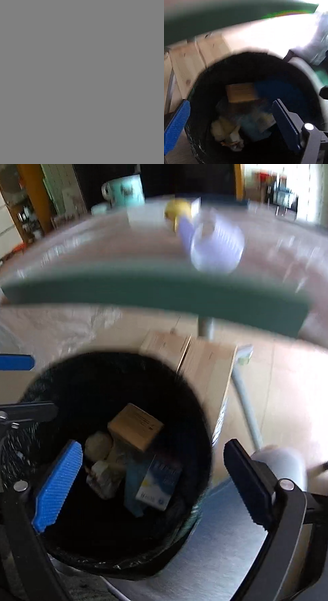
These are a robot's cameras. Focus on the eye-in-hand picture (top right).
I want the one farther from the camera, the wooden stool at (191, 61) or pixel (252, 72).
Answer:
the wooden stool at (191, 61)
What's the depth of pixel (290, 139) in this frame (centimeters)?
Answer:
7 cm
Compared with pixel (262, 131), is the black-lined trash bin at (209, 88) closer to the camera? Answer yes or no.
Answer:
yes
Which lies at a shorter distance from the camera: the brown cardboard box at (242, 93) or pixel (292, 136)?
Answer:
pixel (292, 136)
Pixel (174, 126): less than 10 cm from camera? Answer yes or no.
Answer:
yes
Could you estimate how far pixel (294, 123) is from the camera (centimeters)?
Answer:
8 cm
